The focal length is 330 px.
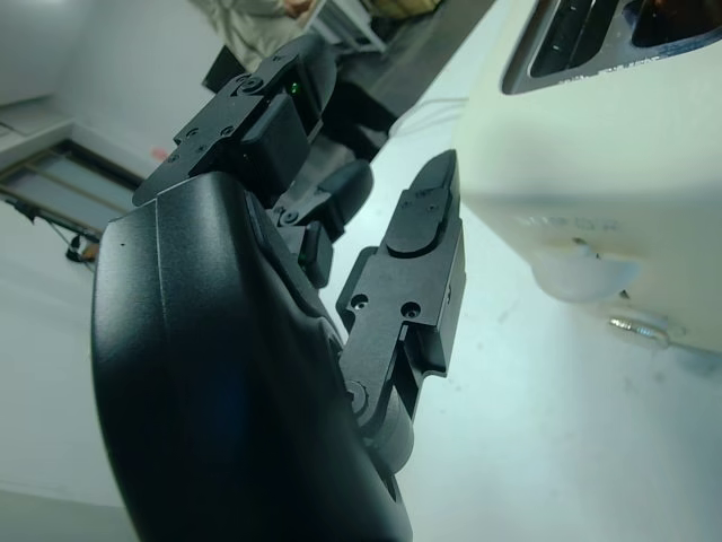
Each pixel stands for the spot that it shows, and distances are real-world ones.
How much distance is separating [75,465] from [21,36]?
287.1 cm

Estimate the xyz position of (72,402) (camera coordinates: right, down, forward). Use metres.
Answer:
(-1.212, 0.609, 1.436)

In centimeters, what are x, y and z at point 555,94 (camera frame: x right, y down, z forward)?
(7.1, -5.8, 11.6)

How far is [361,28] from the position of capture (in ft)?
7.673

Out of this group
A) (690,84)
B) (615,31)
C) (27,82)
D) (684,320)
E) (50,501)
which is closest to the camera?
(690,84)

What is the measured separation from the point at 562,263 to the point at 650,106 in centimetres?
5.9

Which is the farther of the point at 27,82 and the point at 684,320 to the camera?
the point at 27,82

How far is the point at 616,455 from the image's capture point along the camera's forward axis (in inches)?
7.08

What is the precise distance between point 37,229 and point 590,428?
8.426 feet

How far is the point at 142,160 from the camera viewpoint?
3172 mm

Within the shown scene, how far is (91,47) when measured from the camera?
270.7 centimetres

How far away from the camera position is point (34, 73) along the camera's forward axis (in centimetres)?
258.7

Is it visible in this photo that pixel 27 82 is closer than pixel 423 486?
No

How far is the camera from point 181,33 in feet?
8.642

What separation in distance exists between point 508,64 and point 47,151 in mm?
3882

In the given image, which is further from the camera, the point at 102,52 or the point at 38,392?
the point at 102,52

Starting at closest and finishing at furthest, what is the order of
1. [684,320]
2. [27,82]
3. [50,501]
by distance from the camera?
1. [684,320]
2. [50,501]
3. [27,82]

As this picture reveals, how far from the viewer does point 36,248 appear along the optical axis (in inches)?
70.70

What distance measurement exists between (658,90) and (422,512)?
0.894 feet

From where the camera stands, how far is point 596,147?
0.099 metres

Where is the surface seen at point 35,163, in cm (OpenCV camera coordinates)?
(-256.8, -80.2, 267.0)

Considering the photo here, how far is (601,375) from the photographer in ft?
0.654

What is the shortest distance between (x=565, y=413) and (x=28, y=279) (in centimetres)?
229.3
